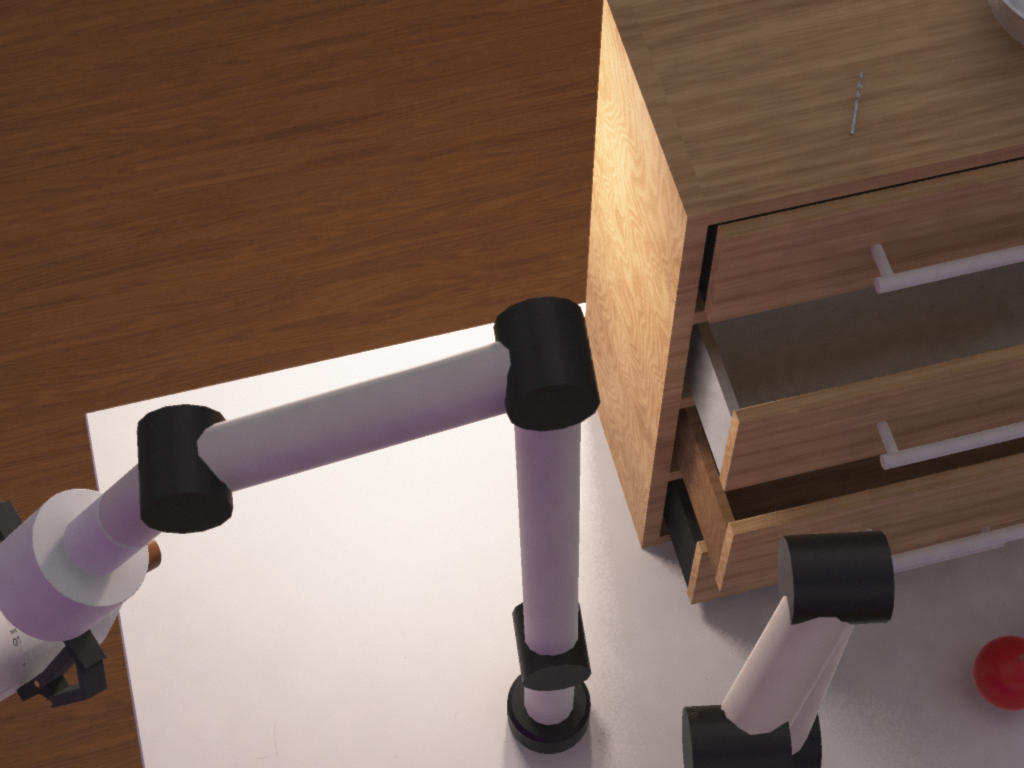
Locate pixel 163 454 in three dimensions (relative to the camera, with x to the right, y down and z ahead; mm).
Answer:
(-200, 41, 1063)

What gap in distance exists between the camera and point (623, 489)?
5.499ft

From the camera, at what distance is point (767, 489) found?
1521 millimetres

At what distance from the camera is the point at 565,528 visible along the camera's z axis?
1209 mm

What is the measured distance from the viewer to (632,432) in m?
1.569

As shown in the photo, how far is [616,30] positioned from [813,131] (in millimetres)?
158

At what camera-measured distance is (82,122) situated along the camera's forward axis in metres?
3.034

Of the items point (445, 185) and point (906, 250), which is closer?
point (906, 250)

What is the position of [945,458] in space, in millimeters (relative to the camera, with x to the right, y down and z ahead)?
(360, 62, 1534)

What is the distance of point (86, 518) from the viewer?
113.2cm

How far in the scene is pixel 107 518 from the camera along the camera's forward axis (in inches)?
43.82

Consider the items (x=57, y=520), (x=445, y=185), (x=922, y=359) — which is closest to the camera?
(x=57, y=520)

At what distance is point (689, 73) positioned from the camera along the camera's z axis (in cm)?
126.4

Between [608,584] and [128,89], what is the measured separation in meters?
1.737

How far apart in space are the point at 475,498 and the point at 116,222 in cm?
143.7

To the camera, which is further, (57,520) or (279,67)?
(279,67)

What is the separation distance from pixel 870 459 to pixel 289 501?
0.521 m

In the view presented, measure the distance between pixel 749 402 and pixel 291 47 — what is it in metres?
1.873

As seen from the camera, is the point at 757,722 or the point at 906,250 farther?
the point at 906,250

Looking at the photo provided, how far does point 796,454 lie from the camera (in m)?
1.358

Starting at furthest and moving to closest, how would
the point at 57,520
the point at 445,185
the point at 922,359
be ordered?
the point at 445,185 > the point at 922,359 > the point at 57,520

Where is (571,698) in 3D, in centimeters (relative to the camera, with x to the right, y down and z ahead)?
(4.9, 25.7, 151.1)

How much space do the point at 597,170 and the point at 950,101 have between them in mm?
314
